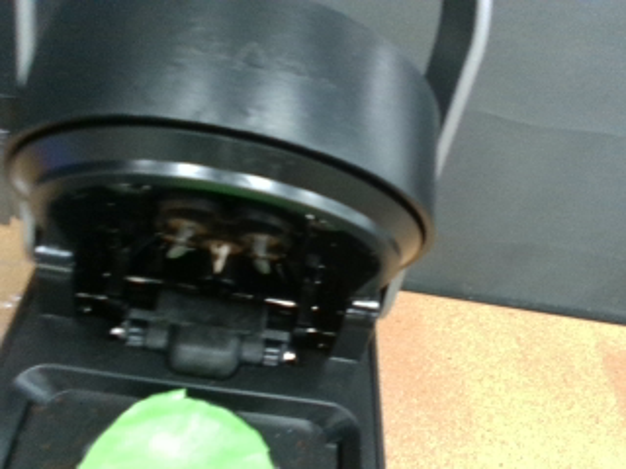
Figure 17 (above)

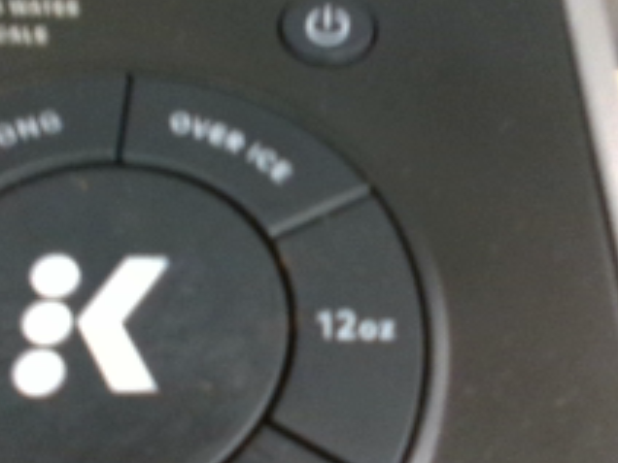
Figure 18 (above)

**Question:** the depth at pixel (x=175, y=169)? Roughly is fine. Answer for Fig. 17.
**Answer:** 11cm

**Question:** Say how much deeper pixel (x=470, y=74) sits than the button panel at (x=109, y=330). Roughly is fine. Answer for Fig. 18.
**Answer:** 2cm

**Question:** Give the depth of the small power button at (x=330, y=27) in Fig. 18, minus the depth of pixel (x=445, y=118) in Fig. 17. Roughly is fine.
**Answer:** -6cm

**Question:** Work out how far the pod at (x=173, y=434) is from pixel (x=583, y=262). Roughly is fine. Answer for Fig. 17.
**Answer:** 56cm

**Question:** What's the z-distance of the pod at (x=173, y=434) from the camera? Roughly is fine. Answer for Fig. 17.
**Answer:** 17cm

